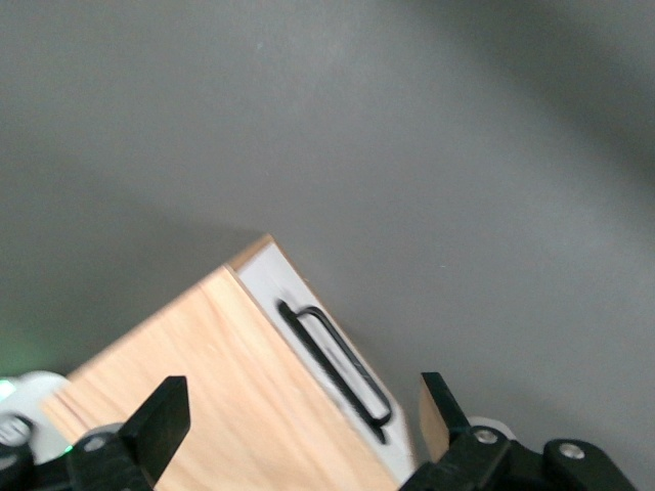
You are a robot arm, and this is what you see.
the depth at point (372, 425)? Maybe 44.4 centimeters.
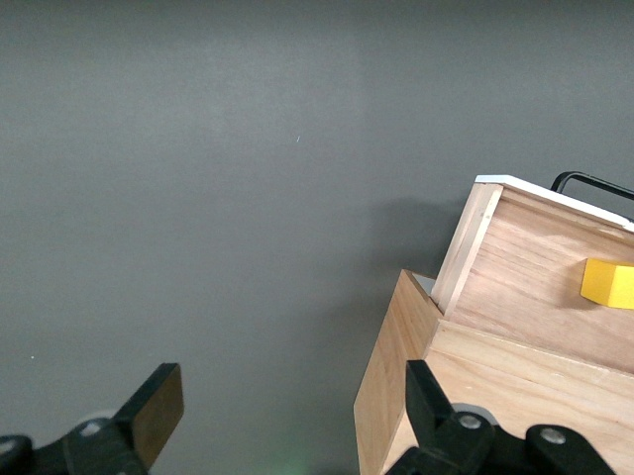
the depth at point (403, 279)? Maybe 58.1 centimeters.
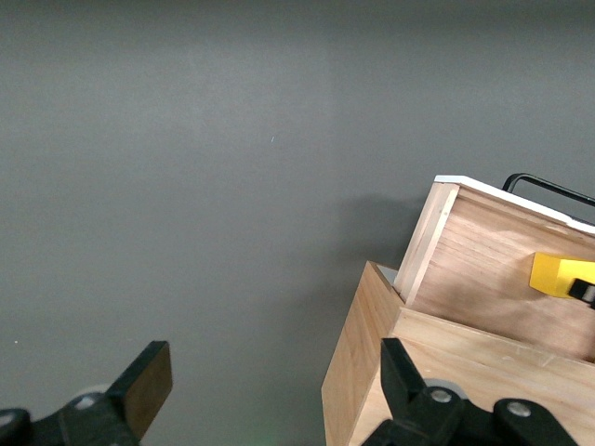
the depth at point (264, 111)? Maybe 56.8 centimeters.
